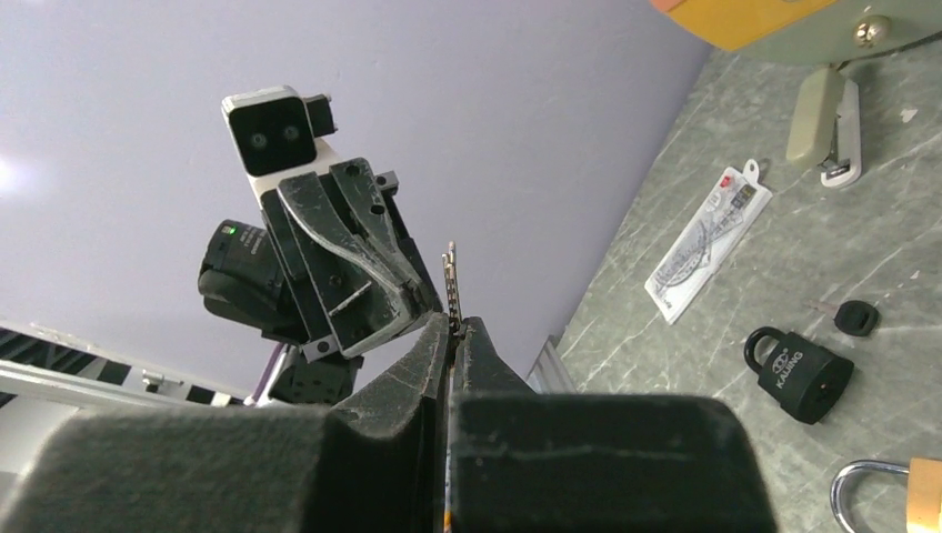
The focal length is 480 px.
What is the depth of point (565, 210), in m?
0.738
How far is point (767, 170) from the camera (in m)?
0.493
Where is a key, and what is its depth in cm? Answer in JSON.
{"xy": [854, 315], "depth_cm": 35.7}
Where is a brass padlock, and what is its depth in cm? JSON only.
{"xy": [913, 472], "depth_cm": 28.7}
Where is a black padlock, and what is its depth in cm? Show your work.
Position in the image: (802, 372)
Opposite edges: (743, 349), (839, 398)
Apparent size = √((839 − 743)² + (398 − 349)²) = 108 px
Physical size ≈ 8.4 cm
Distance from the camera = focal length × physical size ÷ apparent size = 480 × 8.4 ÷ 108 = 37.3 cm
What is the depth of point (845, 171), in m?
0.402
